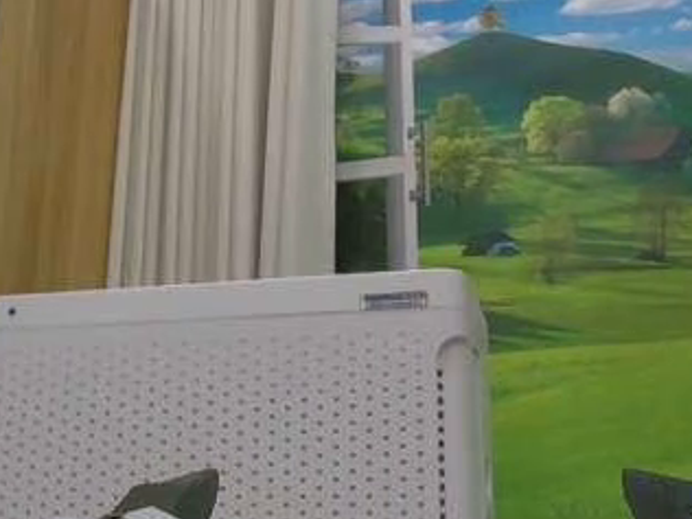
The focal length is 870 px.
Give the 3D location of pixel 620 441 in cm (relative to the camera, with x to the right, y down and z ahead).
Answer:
(41.6, 27.5, 127.3)

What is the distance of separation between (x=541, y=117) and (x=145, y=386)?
0.84 metres

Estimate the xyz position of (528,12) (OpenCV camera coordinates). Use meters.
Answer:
(0.320, -0.432, 1.500)

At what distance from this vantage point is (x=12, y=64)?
3.924 ft

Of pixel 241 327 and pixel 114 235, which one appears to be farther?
pixel 114 235

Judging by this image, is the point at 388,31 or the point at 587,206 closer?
the point at 587,206

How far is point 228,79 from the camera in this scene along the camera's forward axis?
1.45 m

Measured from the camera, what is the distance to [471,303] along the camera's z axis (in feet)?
2.97

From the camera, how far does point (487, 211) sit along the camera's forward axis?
56.09 inches

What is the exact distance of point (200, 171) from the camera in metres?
1.41

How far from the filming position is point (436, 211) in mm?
1448

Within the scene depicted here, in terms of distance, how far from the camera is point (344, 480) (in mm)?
841

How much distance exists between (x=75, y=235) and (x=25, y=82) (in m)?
0.24

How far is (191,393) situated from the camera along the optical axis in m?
0.91

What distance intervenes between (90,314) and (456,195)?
2.278ft

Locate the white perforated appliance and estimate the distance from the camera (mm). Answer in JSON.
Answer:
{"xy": [248, 474], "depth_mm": 868}

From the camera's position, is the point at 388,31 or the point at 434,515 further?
the point at 388,31

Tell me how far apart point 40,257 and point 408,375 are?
633 mm
